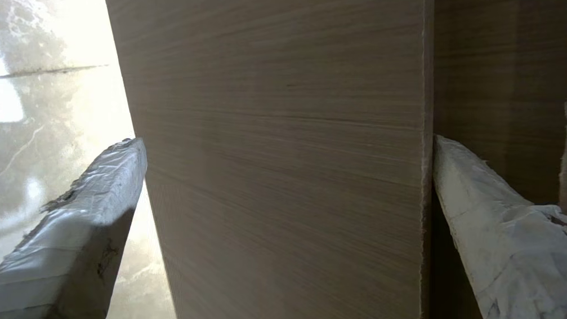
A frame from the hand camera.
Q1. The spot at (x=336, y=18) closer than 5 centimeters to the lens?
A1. no

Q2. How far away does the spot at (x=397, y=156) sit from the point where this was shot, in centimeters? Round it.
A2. 12 centimeters

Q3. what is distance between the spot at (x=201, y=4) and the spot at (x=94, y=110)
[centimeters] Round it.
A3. 38 centimeters

